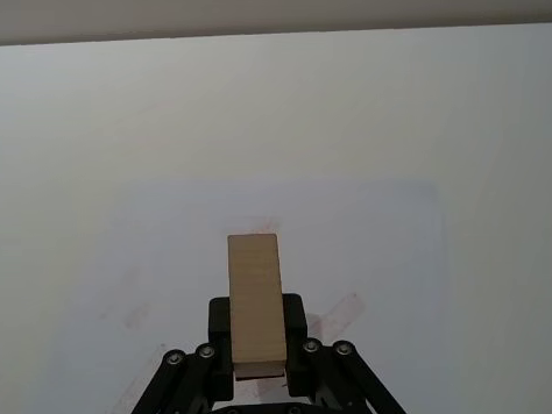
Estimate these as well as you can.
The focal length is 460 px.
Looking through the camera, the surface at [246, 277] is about 0.164 m away.
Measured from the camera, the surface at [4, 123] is 0.395 m away.
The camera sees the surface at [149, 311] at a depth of 0.264 m.
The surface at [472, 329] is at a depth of 0.238 m.
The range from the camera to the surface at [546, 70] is 0.326 m.
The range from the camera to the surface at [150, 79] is 0.395 m.
